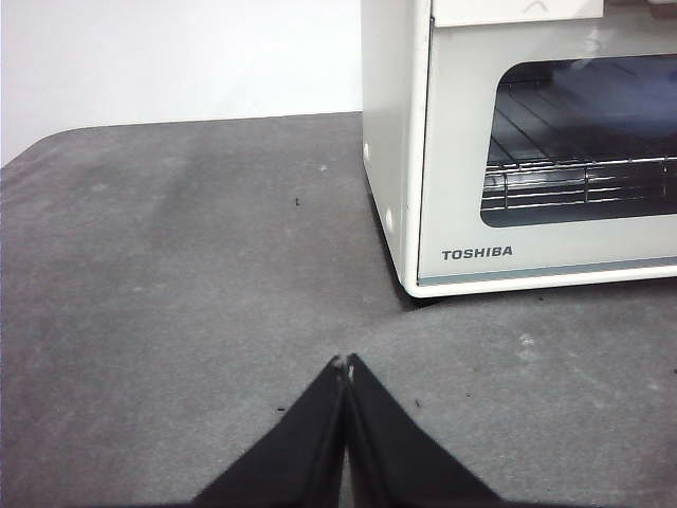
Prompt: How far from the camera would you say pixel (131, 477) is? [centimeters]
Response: approx. 22.6 cm

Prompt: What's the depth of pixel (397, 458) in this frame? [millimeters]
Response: approx. 74 mm

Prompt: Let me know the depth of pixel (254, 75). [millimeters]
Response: approx. 645 mm

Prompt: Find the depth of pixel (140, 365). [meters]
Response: approx. 0.286 m

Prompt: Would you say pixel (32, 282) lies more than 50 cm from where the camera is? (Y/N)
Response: N

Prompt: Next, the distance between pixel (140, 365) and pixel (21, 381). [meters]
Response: approx. 0.067 m

